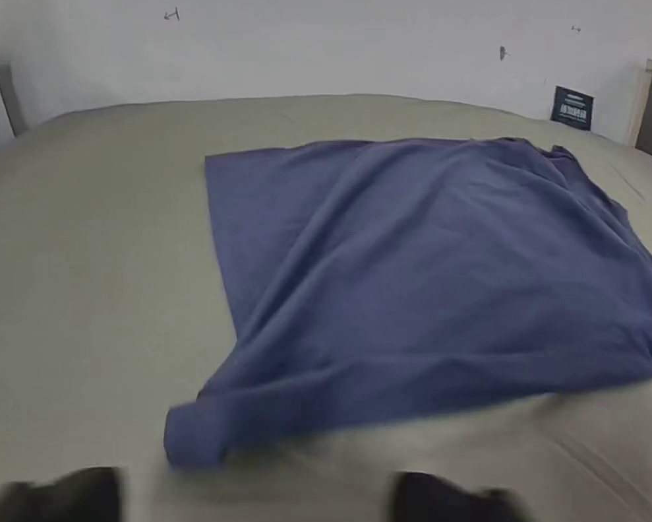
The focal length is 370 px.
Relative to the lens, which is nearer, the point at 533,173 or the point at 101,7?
the point at 533,173

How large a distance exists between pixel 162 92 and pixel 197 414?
3.723 ft

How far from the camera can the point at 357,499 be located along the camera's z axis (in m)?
0.176

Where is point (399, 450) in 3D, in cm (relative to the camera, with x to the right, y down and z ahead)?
(4.8, 11.0, 20.2)

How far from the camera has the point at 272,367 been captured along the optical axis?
233 millimetres

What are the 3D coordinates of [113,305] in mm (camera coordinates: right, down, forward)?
(-181, 35, 283)

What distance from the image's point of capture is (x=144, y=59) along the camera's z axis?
97.0 cm

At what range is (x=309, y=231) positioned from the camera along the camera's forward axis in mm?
354

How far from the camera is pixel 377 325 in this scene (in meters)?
0.276

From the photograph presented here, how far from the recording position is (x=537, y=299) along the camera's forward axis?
0.309 meters

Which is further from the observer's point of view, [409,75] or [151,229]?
[409,75]

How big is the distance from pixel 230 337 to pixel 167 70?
106.3cm

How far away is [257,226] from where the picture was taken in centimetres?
38.3

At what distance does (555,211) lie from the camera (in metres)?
0.455

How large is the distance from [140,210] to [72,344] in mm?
214

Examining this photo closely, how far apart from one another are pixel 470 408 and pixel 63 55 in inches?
55.07

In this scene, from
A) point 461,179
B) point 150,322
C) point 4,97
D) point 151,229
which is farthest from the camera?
point 4,97

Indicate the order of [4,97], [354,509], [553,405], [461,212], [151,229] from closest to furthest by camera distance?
[354,509]
[553,405]
[151,229]
[461,212]
[4,97]

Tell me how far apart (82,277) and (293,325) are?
0.222 m

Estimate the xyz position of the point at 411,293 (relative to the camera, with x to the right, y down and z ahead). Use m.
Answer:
(0.071, 0.026, 0.306)

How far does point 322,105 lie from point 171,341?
753 millimetres

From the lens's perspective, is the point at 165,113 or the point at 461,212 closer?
the point at 461,212

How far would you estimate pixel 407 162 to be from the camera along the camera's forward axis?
0.519 meters
